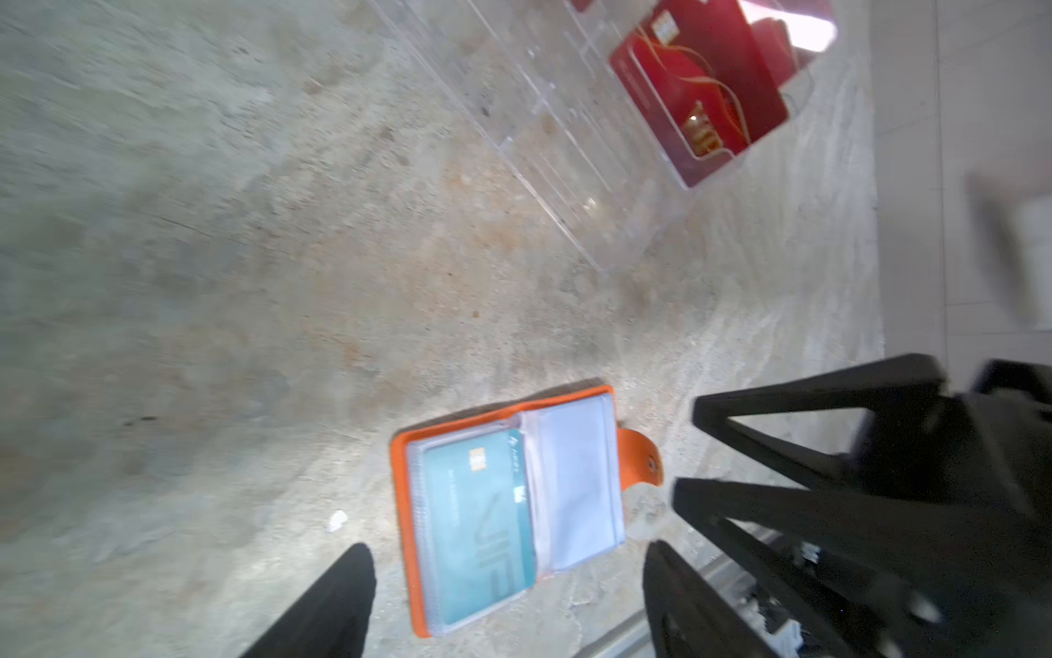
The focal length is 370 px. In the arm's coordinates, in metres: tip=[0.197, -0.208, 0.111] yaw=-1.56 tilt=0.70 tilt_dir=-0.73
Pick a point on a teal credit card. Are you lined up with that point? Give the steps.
Teal credit card: at (484, 523)
Going straight down, the gripper lands at: (401, 468)
Error right in the image ≈ 0.041 m
Error up in the image ≈ -0.031 m
Image right, in the arm's axes = (cos(yaw), sin(yaw)) = (cos(-1.56), sin(-1.56)) = (0.011, -1.000)
Image up, in the arm's axes = (-sin(yaw), cos(yaw)) = (1.000, 0.011)
Move = error right × image right + error up × image up = 0.041 × (0.011, -1.000) + (-0.031) × (1.000, 0.011) = (-0.031, -0.041) m
Goal = tip + move = (0.197, -0.208) + (-0.031, -0.041) = (0.166, -0.249) m
Length of the move = √((-0.031)² + (-0.041)²) = 0.051 m
Lined up (within 0.02 m)? 0.051 ≥ 0.02, so no
